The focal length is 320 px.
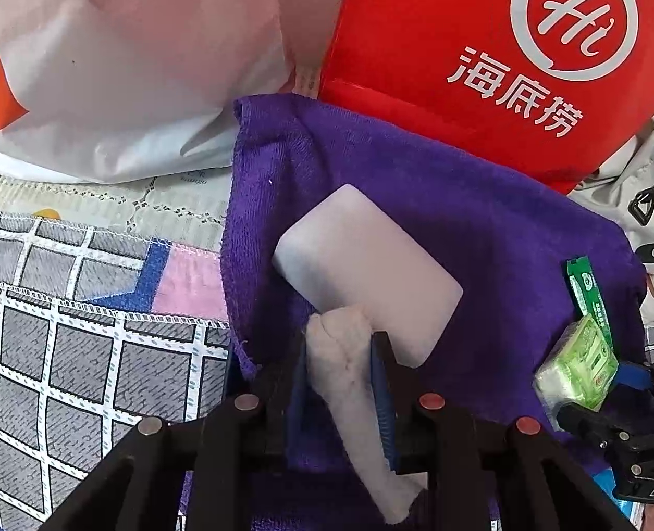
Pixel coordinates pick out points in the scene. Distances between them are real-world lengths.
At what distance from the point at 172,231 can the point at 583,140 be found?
26.9cm

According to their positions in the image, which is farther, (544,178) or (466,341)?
(544,178)

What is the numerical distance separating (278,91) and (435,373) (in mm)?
179

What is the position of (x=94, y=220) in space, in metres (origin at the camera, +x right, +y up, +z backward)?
(-0.130, 0.024, -0.143)

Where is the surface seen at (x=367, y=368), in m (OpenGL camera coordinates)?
(0.014, -0.036, -0.107)

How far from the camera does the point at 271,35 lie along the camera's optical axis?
0.133m

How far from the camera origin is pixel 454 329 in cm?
16.6

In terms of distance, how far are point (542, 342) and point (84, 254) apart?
0.286 metres

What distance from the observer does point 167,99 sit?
4.33 inches

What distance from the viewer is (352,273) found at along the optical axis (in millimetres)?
131

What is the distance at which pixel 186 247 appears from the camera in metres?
0.155

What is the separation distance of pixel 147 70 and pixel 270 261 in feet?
0.307

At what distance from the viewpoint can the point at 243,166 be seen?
144 mm

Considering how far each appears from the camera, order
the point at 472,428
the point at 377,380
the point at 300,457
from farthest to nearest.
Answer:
the point at 300,457, the point at 377,380, the point at 472,428

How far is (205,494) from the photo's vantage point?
0.158 feet

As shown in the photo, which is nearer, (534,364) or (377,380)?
(377,380)

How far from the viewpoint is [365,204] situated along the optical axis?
14.6 centimetres

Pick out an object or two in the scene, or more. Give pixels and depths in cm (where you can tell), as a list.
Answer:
- rolled pale cloth [343,367]: 10.3 cm
- red bag [499,3]
- white plastic bag [108,54]: 7.0 cm
- white sponge block [369,274]: 13.3 cm
- purple towel [499,237]: 20.3 cm
